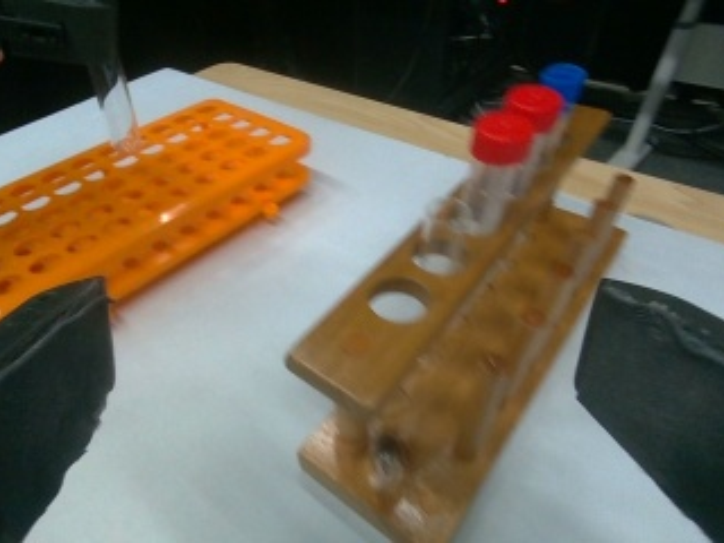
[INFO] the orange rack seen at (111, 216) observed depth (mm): 301
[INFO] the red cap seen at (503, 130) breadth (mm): 19
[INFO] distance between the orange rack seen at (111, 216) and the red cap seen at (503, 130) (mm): 226
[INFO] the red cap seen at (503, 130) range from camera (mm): 172
